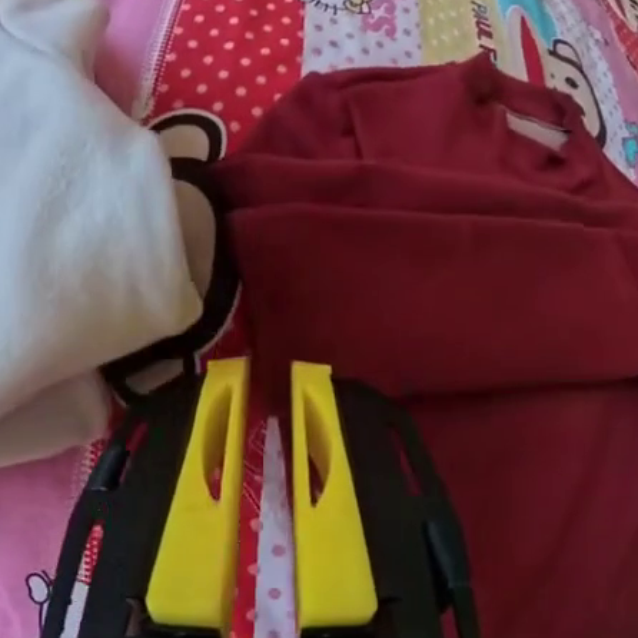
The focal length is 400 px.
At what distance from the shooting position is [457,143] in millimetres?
286

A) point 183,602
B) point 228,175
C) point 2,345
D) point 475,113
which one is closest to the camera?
point 183,602

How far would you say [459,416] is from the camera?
10.18 inches

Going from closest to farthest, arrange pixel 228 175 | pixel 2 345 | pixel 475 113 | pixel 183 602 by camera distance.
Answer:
pixel 183 602 → pixel 2 345 → pixel 228 175 → pixel 475 113

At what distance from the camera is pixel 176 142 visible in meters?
0.237

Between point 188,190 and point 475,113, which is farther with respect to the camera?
point 475,113

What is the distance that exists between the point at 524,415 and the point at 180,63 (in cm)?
34.6

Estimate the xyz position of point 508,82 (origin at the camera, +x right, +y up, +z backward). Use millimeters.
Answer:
(179, 222, -325)

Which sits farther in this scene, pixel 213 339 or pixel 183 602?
pixel 213 339

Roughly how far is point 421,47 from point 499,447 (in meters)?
0.328

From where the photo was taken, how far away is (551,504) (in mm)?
259

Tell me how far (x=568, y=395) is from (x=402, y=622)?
28.4 cm

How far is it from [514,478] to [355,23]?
1.227ft

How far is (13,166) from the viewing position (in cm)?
9.6

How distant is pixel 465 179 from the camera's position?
269 millimetres

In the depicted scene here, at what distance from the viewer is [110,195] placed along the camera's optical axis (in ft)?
0.333

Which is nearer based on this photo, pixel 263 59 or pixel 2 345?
pixel 2 345

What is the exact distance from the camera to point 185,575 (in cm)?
5.9

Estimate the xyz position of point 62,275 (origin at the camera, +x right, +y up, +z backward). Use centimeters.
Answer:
(-6.8, 1.4, -9.5)

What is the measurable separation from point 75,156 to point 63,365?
6.2cm

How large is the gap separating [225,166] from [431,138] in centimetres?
15.0

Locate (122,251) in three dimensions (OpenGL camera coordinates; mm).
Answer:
(-53, 20, -102)

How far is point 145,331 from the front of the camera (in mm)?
115
